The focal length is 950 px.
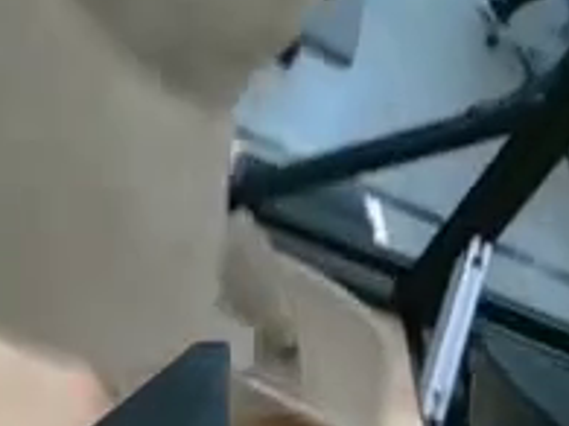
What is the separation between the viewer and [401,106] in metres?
3.26

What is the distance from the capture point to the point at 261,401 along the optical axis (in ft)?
2.17

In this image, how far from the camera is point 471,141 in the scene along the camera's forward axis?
75.1 centimetres

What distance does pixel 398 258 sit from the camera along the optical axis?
0.89m

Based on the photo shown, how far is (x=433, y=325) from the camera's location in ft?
2.73

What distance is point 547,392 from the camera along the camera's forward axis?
0.09 m

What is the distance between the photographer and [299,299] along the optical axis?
0.80 metres

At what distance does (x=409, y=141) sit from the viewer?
75.7 cm

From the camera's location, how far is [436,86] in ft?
11.66
